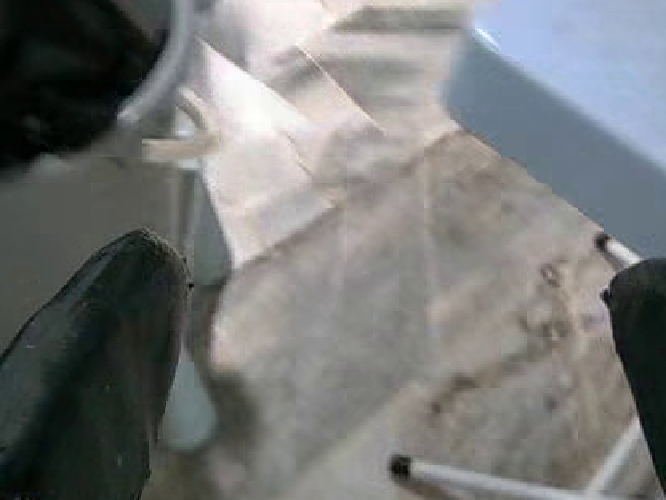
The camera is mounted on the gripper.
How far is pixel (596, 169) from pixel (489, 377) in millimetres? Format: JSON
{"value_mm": 770}
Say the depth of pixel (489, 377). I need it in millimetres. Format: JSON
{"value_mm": 969}
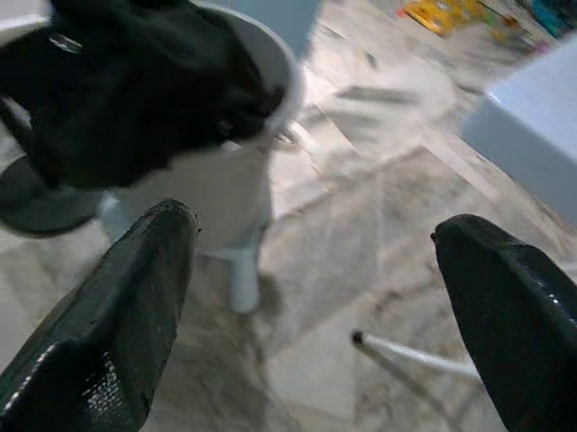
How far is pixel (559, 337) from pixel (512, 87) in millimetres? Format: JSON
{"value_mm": 296}
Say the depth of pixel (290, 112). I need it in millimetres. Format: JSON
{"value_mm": 462}
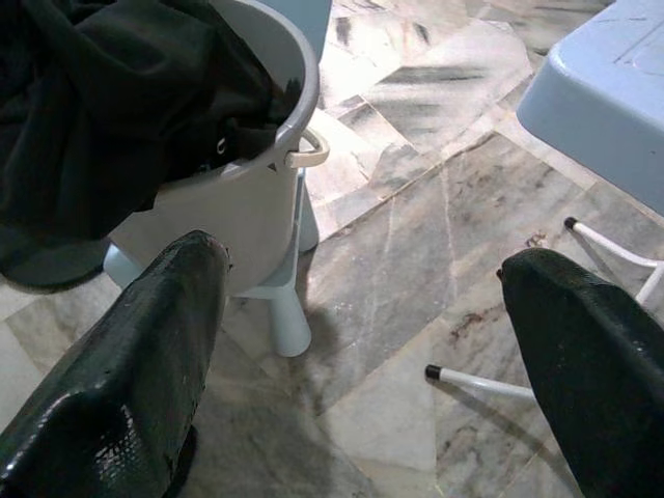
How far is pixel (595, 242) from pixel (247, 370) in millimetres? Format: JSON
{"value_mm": 888}
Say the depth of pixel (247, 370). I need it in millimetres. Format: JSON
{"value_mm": 855}
